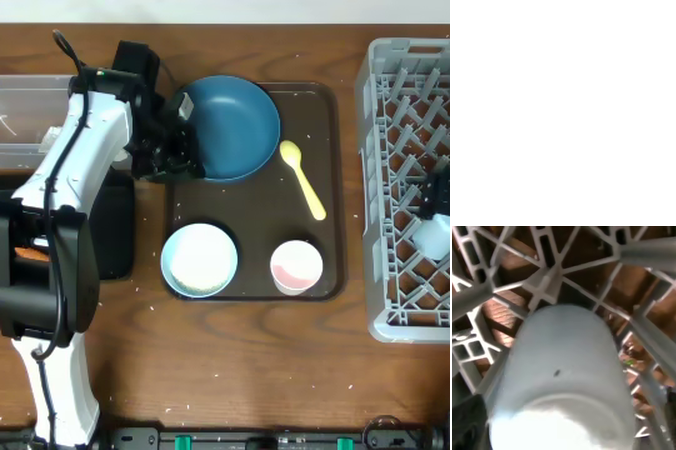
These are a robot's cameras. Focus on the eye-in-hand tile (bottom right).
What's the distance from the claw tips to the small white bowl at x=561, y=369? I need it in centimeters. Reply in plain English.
Distance from the claw tips to the small white bowl at x=561, y=369 is estimated at 2.8cm.
